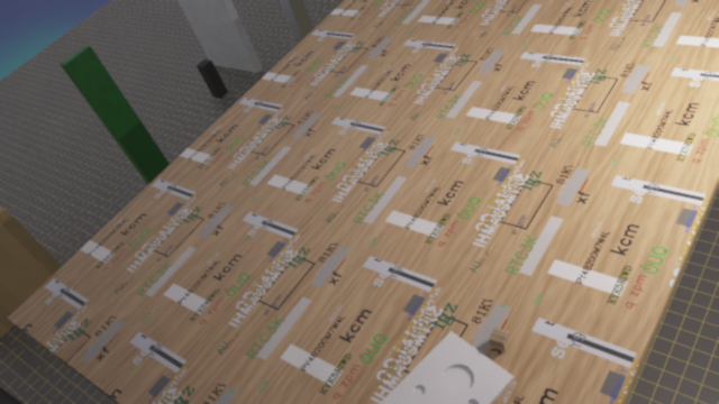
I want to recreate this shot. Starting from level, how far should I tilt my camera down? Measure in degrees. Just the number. 42
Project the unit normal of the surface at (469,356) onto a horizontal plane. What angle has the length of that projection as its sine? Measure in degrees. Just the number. 0
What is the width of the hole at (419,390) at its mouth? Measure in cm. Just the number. 2
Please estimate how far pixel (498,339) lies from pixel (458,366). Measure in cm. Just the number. 7
